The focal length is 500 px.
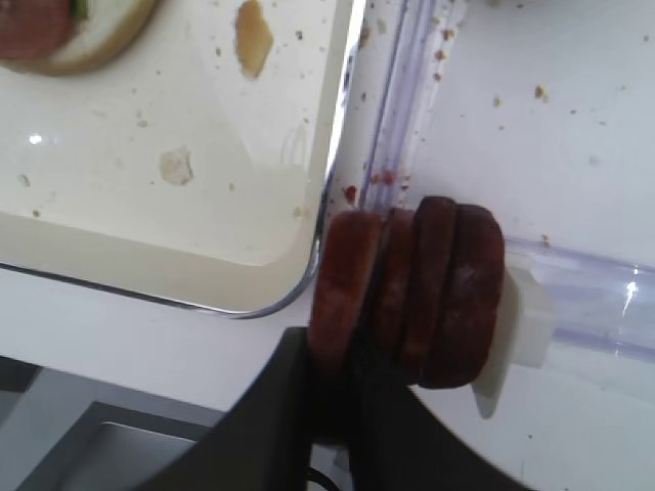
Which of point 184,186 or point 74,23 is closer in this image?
point 74,23

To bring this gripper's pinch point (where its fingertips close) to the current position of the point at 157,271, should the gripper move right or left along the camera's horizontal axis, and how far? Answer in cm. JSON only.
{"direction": "left", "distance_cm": 6.3}

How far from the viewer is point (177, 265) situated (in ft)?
0.62

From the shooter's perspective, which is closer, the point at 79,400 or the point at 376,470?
the point at 376,470

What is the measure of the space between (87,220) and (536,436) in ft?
0.64

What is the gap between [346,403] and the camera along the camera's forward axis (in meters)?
0.10

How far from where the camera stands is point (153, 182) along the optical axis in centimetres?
18.7

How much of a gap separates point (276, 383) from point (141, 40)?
0.440 ft

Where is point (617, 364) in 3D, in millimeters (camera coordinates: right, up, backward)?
(106, -50, -187)

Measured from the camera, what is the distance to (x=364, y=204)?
0.18 meters

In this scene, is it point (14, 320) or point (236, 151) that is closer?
point (236, 151)

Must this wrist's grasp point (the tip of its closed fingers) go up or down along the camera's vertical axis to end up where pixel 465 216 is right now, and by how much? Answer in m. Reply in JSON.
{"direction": "up", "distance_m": 0.037}

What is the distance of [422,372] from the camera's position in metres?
0.13

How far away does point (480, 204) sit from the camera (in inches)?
6.90

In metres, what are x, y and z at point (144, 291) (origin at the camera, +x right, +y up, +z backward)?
(-0.065, -0.021, -0.176)

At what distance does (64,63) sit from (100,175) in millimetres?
42

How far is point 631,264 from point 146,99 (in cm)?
17.9

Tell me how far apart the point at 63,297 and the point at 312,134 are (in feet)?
0.41

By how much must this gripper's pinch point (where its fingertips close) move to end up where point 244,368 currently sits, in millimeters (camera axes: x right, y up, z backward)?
(-36, -25, -89)

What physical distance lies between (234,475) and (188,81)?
14.2 cm

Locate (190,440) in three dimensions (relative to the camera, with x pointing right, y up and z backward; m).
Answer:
(-0.120, -0.181, -0.434)

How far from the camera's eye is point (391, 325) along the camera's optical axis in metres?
0.13

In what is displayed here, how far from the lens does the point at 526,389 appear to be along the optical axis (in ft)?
0.64

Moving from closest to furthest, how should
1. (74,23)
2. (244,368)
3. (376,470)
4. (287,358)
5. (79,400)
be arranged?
(376,470) → (287,358) → (74,23) → (244,368) → (79,400)

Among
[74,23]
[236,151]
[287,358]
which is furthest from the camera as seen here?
[236,151]

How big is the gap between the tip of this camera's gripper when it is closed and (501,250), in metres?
0.05

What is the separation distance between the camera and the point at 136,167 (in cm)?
18.6
